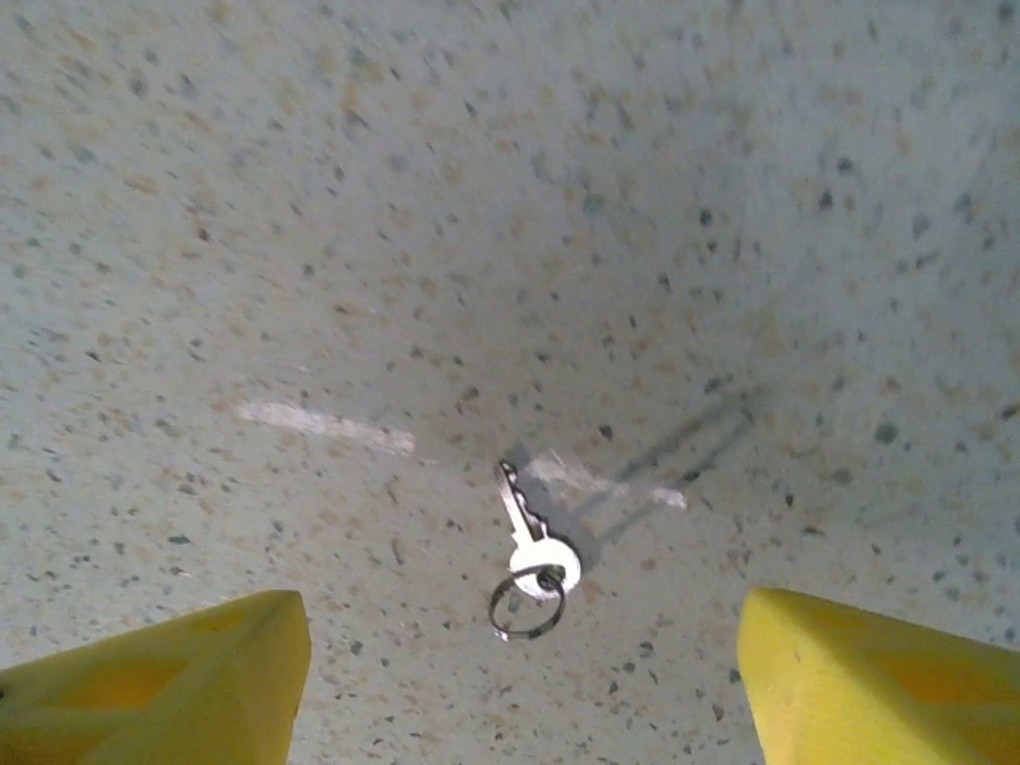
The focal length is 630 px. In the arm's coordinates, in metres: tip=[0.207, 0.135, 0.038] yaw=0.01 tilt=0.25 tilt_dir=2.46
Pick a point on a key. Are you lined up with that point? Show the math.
Key: pixel (529, 539)
Where the gripper would land: (551, 521)
Offset right in the image: about -0.004 m
Offset up in the image: about -0.004 m
Image right, in the arm's axes = (cos(yaw), sin(yaw)) = (cos(0.01), sin(0.01)) = (1.000, 0.010)
Image up, in the arm's axes = (-sin(yaw), cos(yaw)) = (-0.010, 1.000)
Move = offset right * image right + offset up * image up = -0.004 * (1.000, 0.010) + (-0.004) * (-0.010, 1.000) = (-0.004, -0.004) m
Target = tip + move = (0.207, 0.135) + (-0.004, -0.004) = (0.203, 0.131) m
Distance to move = sqrt((-0.004)^2 + (-0.004)^2) = 0.006 m
Lined up (within 0.02 m)? 0.006 < 0.02, so yes
